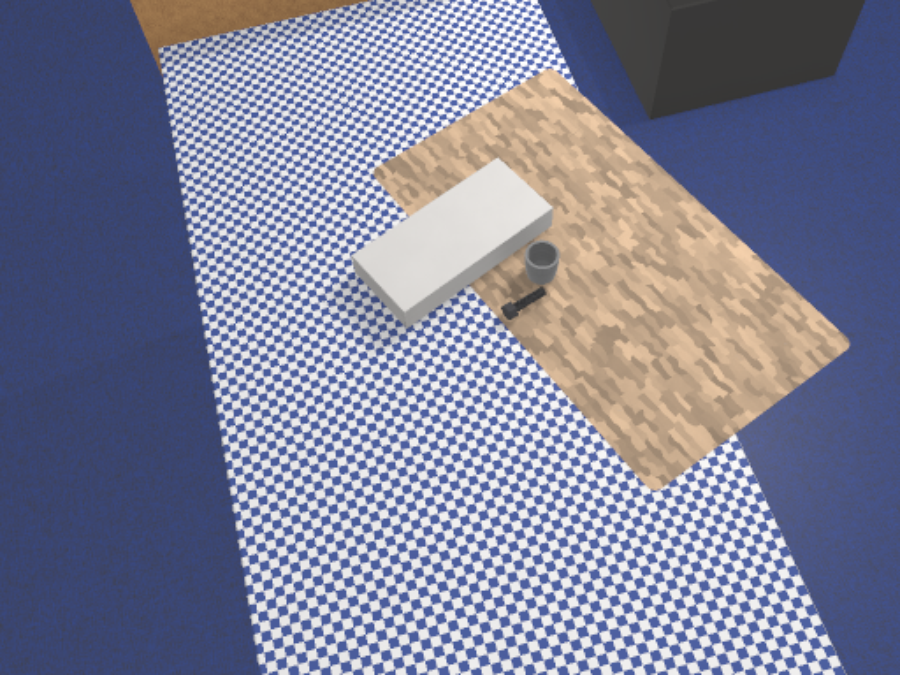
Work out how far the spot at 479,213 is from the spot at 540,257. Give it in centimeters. 9.3 cm
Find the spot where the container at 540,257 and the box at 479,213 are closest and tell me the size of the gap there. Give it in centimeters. 2.3 cm
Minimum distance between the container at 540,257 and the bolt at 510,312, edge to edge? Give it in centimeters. 0.9 cm
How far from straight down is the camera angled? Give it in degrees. 30 degrees
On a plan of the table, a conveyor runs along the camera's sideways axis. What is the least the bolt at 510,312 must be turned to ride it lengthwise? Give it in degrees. 33 degrees
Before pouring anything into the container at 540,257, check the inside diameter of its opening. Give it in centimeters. 3.5 cm
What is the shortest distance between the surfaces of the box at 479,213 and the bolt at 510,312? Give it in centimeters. 5.3 cm
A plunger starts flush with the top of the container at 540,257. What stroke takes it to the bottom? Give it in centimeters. 3.4 cm
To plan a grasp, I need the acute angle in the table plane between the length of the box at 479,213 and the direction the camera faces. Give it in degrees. 56 degrees
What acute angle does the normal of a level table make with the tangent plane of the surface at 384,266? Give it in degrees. 90 degrees
